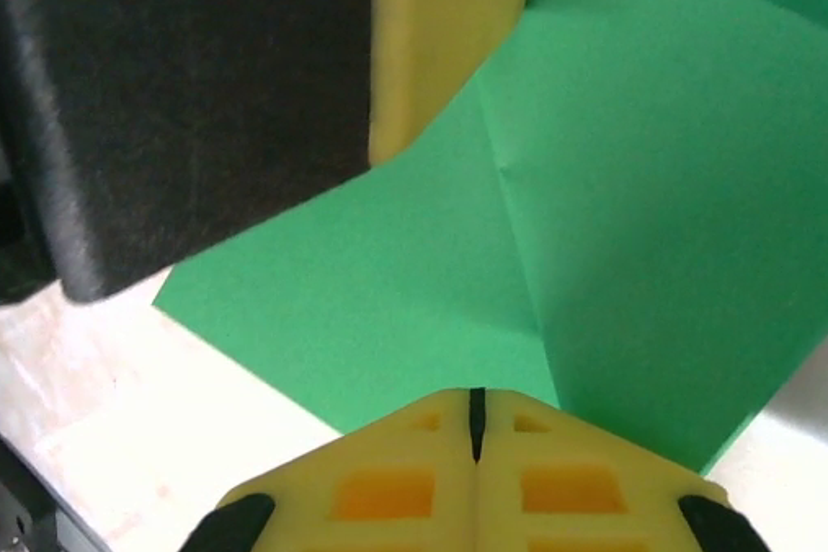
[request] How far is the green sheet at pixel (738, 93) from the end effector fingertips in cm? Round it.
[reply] ~6 centimeters
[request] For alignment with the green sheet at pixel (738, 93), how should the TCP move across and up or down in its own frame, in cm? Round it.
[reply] right 3 centimeters, then up 5 centimeters
